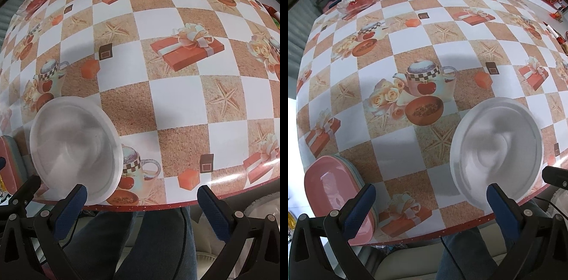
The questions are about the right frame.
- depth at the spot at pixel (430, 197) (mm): 175
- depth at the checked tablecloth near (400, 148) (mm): 177
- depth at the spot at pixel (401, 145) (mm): 177
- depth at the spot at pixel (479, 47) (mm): 176
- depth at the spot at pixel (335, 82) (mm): 180
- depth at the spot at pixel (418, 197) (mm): 176
